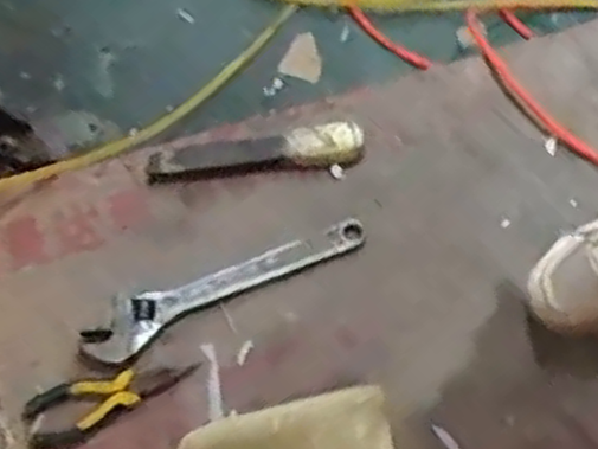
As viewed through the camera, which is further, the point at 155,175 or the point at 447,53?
the point at 447,53

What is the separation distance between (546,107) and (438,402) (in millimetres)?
336

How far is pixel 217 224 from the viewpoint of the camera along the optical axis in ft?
2.880

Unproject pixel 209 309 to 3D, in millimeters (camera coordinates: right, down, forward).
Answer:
(-83, 79, 834)

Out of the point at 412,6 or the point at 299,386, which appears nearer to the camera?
the point at 299,386

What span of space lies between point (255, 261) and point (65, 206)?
196 millimetres

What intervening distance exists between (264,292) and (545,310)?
0.859 feet

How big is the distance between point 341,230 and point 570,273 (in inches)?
8.69

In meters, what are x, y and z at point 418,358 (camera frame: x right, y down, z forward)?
(0.112, 0.125, 0.828)

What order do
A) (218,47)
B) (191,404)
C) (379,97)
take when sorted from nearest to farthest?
(191,404)
(379,97)
(218,47)

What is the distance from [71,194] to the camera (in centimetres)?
88.1

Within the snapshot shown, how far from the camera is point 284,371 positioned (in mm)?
827

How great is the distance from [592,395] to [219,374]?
0.334m

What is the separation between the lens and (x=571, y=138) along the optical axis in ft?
2.964

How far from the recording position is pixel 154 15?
1157 mm

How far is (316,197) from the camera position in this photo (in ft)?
2.894

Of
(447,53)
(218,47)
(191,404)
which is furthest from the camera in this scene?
(218,47)

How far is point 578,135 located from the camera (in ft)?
2.962

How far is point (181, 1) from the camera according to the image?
117.7 cm

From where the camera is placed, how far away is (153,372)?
81.7 centimetres

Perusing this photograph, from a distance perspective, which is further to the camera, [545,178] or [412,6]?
[412,6]

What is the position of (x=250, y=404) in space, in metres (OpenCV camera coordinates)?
(-0.044, 0.165, 0.821)

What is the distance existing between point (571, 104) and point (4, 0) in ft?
2.139
